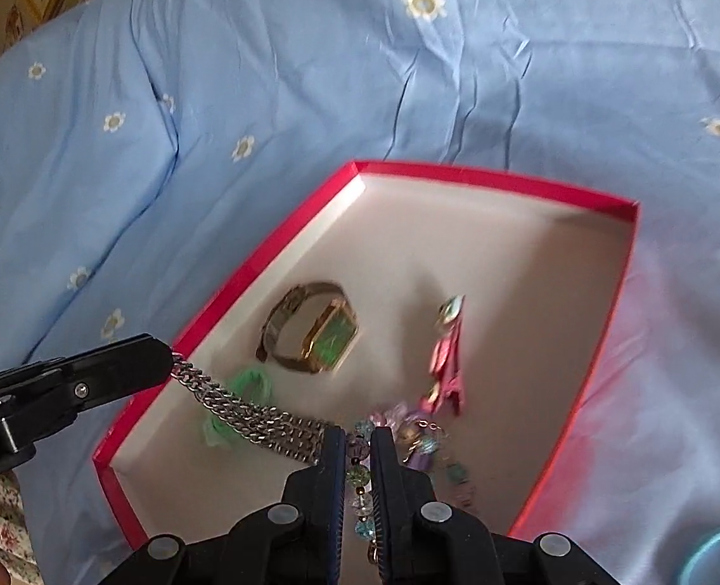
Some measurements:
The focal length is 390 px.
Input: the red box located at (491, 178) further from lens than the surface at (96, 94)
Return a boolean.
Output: False
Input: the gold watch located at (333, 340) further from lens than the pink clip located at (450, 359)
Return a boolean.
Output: True
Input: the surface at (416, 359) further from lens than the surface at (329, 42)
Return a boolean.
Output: False
